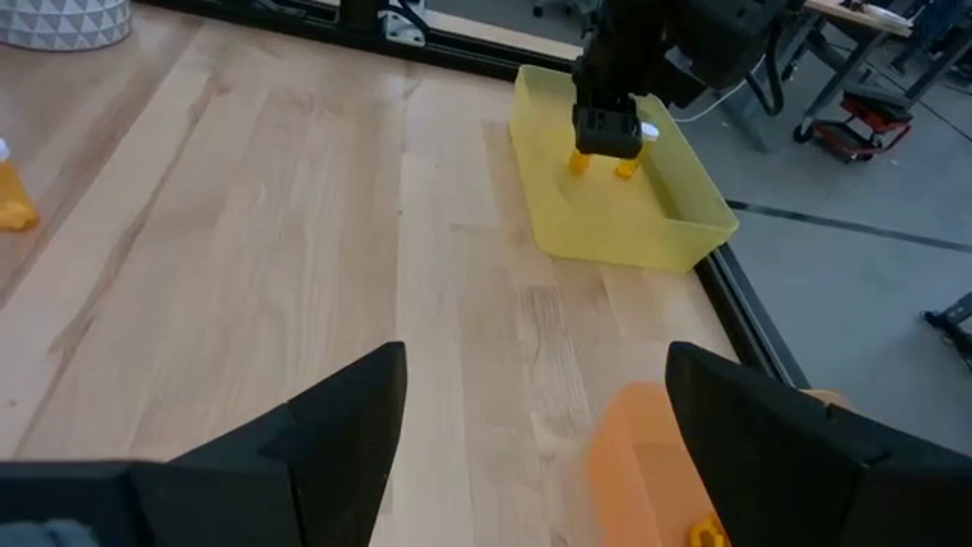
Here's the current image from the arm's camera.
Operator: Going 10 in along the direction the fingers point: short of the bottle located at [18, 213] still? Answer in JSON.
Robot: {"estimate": false}
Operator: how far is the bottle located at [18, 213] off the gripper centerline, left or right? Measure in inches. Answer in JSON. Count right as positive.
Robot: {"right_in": -12.7}
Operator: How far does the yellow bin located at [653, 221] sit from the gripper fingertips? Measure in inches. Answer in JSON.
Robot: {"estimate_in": 14.0}
